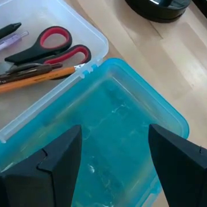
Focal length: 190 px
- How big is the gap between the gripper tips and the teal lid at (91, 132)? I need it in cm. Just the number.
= 11.3
